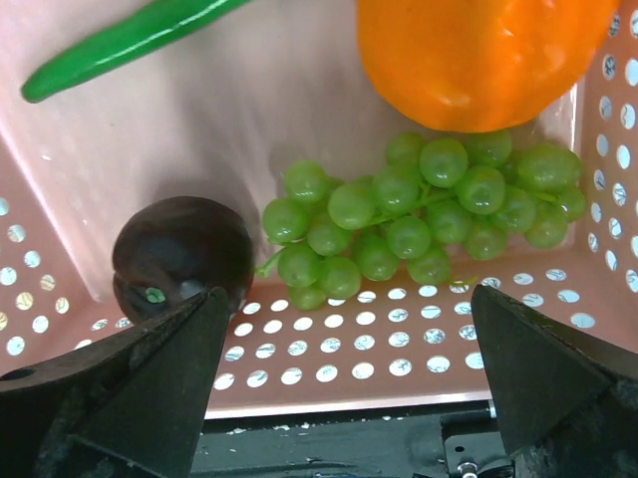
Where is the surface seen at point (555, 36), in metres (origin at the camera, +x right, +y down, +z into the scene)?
(0.067, -0.058, 0.117)

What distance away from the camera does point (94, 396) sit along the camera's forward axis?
7.6cm

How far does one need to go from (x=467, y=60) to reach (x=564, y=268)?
115 mm

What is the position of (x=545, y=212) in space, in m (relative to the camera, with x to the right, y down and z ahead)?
(0.092, -0.011, 0.169)

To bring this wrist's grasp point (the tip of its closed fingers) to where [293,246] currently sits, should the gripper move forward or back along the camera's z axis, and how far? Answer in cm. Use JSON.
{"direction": "forward", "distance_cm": 4.1}

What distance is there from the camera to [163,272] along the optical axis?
0.180m

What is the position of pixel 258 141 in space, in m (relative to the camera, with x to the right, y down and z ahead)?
(-0.028, -0.045, 0.205)

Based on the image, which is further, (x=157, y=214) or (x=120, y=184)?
(x=120, y=184)

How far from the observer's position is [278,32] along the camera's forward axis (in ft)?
0.595

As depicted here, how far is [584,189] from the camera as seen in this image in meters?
0.184

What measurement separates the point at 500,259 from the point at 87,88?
0.687 feet

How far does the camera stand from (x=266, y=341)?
19.8cm

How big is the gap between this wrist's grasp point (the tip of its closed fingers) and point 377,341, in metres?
0.043

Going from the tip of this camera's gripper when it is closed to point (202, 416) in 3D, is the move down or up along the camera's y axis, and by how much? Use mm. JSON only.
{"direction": "down", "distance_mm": 32}

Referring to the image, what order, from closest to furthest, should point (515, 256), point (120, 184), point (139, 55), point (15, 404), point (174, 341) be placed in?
point (15, 404) < point (174, 341) < point (139, 55) < point (515, 256) < point (120, 184)

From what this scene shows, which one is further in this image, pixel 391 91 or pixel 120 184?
pixel 120 184

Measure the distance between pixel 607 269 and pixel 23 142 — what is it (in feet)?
0.912

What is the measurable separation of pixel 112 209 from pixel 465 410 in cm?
24.2

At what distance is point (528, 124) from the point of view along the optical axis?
18.3cm

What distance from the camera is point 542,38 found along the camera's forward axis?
0.118m

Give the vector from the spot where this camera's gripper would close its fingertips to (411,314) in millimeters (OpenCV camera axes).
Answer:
(30, 13, 38)

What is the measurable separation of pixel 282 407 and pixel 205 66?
0.147 meters

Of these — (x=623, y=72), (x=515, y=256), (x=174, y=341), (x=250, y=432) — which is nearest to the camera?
(x=174, y=341)

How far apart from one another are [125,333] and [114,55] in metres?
0.126

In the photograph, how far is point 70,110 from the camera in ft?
0.692

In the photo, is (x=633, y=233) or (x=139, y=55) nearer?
(x=633, y=233)

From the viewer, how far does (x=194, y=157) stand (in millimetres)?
213
